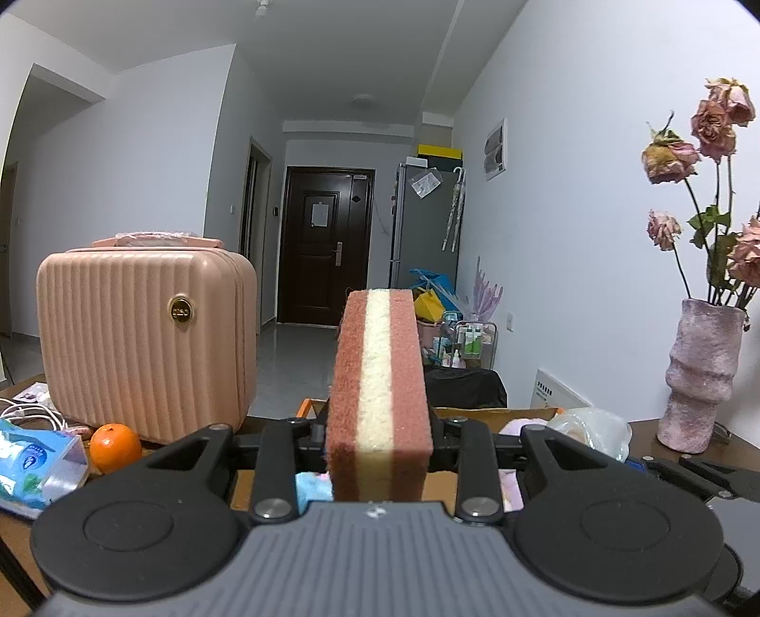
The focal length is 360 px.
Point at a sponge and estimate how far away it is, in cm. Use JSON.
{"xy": [378, 394], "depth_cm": 11.1}
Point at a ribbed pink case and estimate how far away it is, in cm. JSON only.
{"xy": [143, 332], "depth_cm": 31.9}
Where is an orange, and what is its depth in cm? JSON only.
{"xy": [115, 447], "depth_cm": 27.1}
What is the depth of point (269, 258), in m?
4.164
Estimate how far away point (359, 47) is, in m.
2.271
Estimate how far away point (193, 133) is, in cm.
218.8
